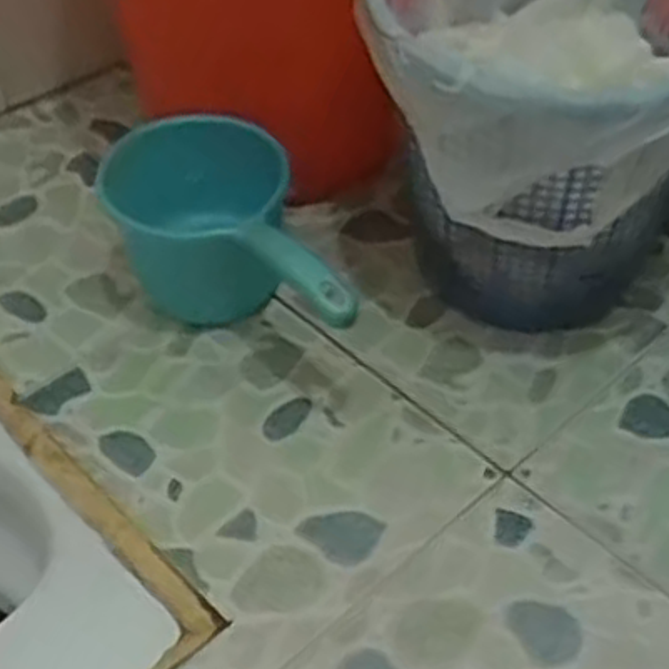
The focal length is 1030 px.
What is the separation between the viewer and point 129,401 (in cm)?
79.0

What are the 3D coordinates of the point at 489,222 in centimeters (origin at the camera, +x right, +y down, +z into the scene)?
(10.7, -7.7, 71.2)

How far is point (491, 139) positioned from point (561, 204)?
70mm

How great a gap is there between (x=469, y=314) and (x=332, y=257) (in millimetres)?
145

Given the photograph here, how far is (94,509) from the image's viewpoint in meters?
0.728

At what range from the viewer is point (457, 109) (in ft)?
2.185

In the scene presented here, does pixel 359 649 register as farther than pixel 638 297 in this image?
No

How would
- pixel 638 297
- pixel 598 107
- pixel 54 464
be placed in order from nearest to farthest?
pixel 598 107
pixel 54 464
pixel 638 297

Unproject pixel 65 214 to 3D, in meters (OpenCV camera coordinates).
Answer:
(-0.233, -0.104, 0.943)

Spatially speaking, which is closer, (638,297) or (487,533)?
(487,533)

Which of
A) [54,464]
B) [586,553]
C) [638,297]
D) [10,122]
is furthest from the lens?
[10,122]

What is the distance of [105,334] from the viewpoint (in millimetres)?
834

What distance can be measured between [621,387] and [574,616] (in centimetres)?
21.1

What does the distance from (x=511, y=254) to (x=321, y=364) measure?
0.171 metres

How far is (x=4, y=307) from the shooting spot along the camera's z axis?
2.821 ft

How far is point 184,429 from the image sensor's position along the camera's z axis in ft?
2.512

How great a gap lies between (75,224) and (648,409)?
513mm

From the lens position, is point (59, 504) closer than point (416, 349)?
Yes

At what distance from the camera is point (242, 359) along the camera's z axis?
82.1 centimetres

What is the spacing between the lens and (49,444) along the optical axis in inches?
30.10

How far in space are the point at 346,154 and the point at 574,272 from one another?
0.826 ft

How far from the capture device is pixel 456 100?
0.658 m

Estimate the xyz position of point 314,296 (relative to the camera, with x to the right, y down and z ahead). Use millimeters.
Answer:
(-13, -25, 702)
